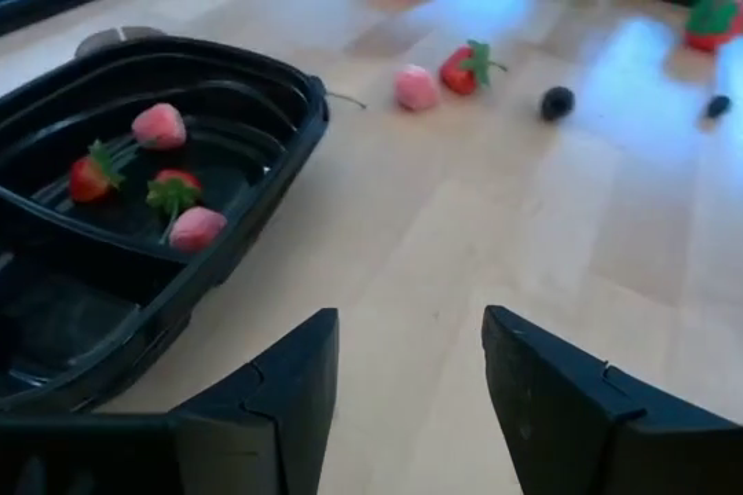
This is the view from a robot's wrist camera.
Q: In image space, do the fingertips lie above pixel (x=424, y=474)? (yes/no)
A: Yes
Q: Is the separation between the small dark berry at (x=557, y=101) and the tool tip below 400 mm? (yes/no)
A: Yes
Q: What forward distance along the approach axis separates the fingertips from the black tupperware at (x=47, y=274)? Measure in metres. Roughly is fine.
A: ~0.10 m
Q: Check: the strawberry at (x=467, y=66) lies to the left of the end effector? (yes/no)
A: No
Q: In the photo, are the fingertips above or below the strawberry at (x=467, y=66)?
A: Below
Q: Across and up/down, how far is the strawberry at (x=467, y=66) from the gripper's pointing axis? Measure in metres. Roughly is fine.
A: Right: 0.07 m; up: 0.07 m
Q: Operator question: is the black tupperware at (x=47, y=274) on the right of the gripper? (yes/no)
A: No
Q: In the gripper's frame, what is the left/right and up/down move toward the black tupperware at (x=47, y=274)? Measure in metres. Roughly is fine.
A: Left: 0.16 m; down: 0.03 m
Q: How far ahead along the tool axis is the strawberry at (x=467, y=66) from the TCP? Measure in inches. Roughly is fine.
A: ~10 in
